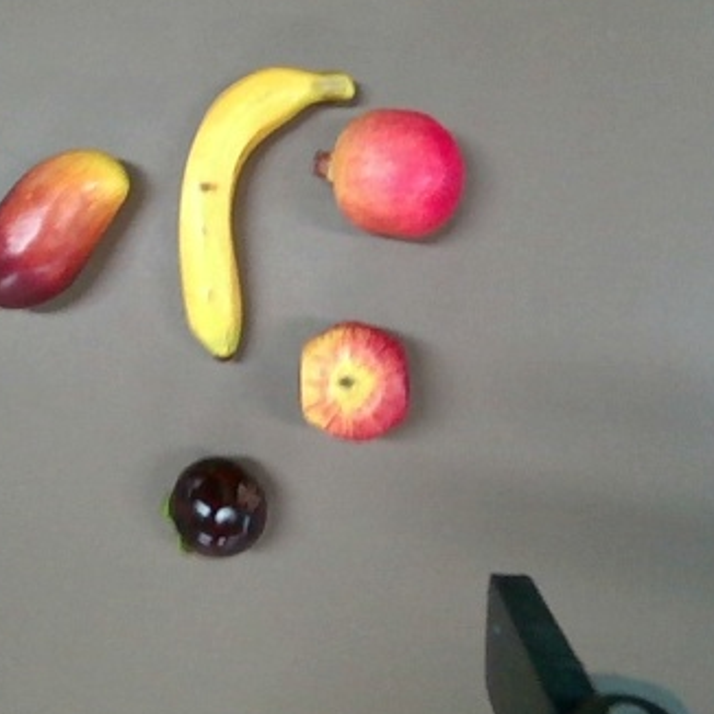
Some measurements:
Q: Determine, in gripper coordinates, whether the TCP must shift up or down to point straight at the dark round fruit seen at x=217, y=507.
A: down
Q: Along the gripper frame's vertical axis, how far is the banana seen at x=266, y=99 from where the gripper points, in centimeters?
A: 15 centimeters up
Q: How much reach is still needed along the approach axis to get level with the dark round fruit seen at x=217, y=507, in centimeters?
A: 33 centimeters
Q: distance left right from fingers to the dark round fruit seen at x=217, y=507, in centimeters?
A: 3 centimeters left
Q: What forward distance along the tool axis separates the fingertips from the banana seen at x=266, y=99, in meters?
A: 0.37 meters
